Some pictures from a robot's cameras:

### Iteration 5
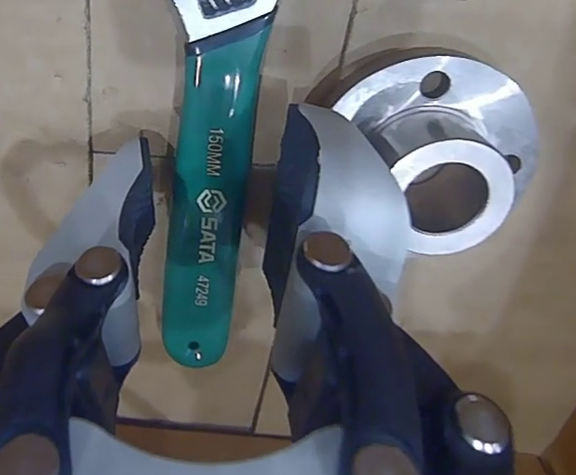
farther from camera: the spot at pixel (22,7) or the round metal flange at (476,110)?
the round metal flange at (476,110)

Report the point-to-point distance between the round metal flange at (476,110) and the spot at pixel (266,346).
100 mm

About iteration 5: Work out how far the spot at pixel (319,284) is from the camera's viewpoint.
86 mm


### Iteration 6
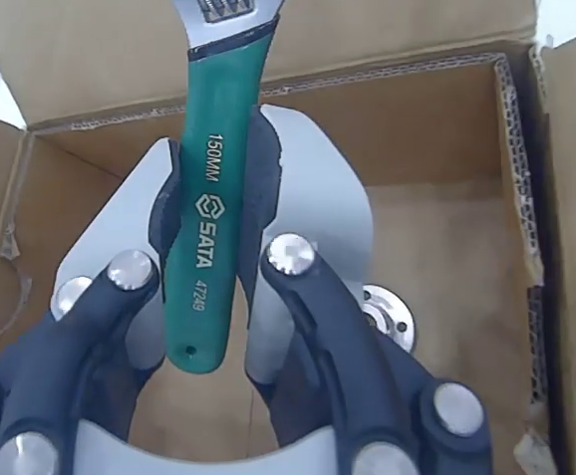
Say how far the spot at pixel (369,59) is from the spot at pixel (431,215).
169 mm

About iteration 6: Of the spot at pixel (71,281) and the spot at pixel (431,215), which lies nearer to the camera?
the spot at pixel (71,281)

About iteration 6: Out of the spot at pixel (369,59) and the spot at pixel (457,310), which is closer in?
the spot at pixel (369,59)


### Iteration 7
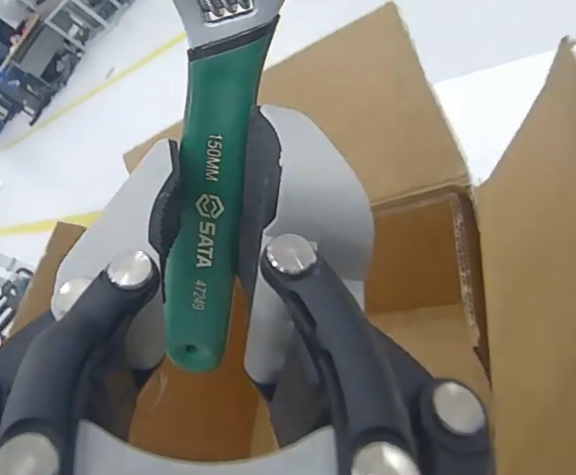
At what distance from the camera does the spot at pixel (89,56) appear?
5036 mm

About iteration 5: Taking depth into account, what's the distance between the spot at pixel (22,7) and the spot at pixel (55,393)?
86 mm


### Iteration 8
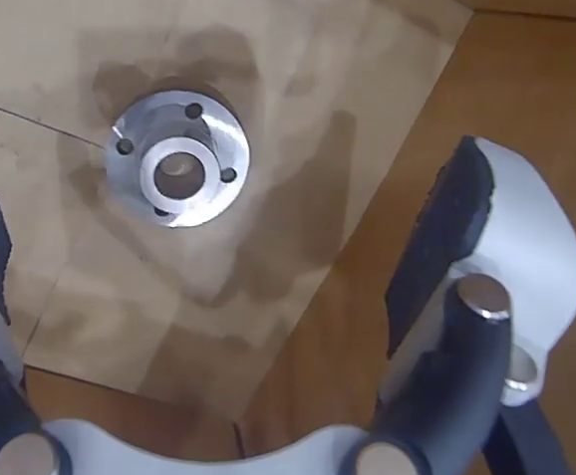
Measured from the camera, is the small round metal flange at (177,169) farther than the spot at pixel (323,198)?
nope

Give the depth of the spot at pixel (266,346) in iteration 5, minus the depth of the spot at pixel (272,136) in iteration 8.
-26 mm

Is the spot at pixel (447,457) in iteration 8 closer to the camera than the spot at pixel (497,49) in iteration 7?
yep

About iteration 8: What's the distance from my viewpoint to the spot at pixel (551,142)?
150 mm

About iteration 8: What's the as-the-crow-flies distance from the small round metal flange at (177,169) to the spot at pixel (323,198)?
68 mm

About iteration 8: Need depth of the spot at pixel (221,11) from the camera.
165 mm

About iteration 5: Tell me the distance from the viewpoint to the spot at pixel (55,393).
67 mm

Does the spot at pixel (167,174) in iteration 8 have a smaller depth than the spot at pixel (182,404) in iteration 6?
yep

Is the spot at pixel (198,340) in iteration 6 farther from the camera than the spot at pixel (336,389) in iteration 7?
yep

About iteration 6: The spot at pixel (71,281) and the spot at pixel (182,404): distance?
335 mm

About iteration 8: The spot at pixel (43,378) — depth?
219 mm

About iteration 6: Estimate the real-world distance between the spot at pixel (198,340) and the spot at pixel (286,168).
64 mm

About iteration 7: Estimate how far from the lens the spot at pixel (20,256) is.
3122 mm

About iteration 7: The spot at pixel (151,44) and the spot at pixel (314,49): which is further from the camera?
the spot at pixel (151,44)

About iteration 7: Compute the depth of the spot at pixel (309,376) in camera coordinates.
85 mm

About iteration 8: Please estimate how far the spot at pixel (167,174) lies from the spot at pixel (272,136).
46 mm

